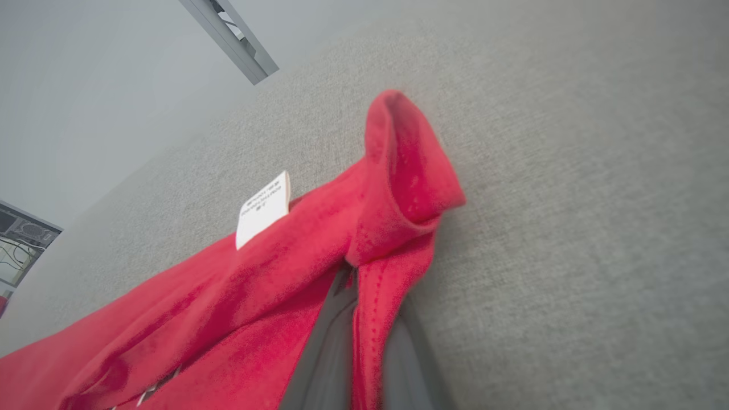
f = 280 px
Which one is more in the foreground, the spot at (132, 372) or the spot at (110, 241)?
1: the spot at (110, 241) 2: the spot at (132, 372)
2
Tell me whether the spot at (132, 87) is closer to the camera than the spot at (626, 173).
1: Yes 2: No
2
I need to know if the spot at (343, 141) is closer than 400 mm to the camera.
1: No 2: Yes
2
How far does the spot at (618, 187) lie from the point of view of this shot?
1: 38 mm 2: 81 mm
2
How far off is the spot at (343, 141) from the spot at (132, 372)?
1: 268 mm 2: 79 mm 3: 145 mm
3
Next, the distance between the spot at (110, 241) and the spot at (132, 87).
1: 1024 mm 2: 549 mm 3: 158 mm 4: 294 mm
2
